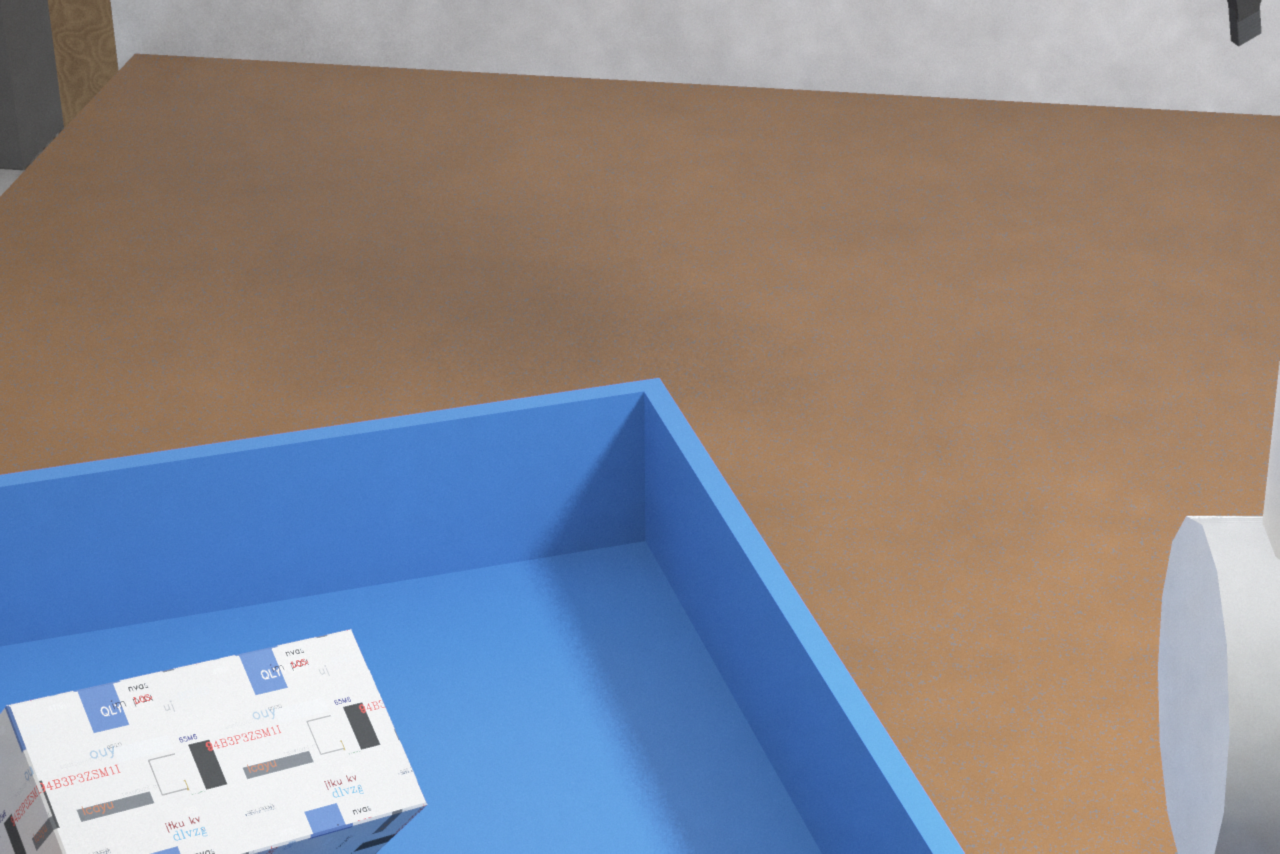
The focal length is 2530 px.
**How much distance separates the camera from the spot at 622,650 in cm?**
The camera is 100cm from the spot at 622,650.

**The spot at 1034,785 — depth in cm?**
92cm or so.

**Seen from the camera, which is farther off, the spot at 152,134 or the spot at 603,346?**
Probably the spot at 152,134.

**Find the distance between the spot at 603,346 and the spot at 622,650. I need it in cm.**
I'd say 27cm.

